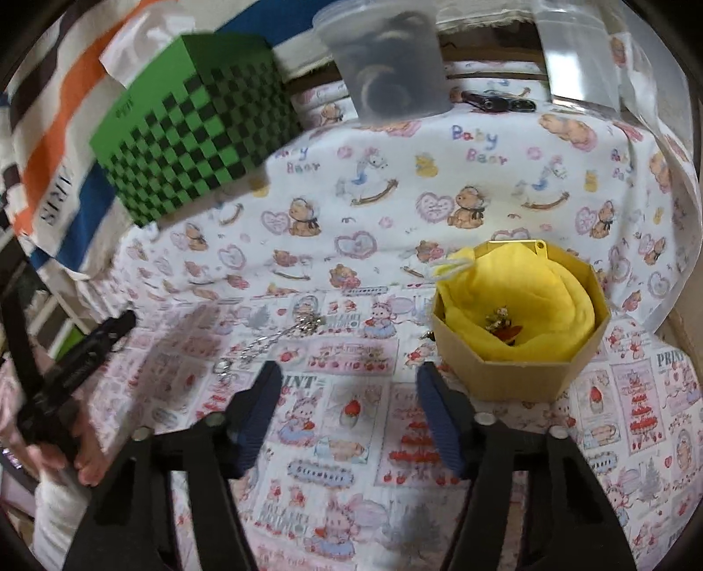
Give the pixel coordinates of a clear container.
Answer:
(576, 48)

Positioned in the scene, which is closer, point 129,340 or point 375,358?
point 375,358

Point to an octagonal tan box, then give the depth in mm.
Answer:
(523,374), 114 mm

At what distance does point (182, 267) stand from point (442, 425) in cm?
33.0

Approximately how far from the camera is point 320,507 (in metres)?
0.125

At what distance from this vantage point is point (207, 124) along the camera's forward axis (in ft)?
0.471

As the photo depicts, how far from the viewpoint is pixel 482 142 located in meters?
0.138

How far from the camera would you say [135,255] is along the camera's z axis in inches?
11.87

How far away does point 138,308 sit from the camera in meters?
0.401

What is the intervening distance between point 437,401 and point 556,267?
0.509 feet

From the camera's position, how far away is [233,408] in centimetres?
8.3

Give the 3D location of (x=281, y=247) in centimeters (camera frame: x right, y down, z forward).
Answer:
(-6.4, -4.5, 24.4)

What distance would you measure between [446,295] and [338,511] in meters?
0.154

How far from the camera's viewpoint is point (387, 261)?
0.235m

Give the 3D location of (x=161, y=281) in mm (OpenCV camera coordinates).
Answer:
(-277, -22, 327)

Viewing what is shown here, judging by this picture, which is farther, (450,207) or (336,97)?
(336,97)

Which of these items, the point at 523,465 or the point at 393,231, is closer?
the point at 523,465

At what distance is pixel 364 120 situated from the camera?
179mm

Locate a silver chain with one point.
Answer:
(281,338)

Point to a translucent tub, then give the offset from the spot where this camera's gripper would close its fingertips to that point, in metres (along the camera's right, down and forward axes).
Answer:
(387, 66), offset (0.025, -0.195, 0.004)

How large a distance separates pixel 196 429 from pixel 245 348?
187 mm
